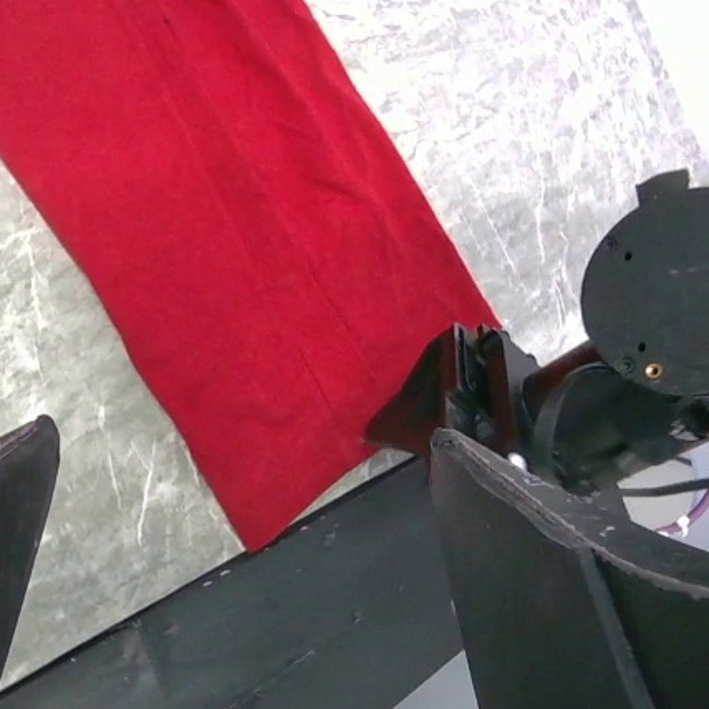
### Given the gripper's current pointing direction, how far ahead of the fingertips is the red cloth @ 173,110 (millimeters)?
Around 269 millimeters to go.

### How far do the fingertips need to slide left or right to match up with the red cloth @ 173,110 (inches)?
That's 2.1 inches left.

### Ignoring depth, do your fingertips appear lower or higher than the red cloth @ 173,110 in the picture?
The fingertips are lower in the picture.

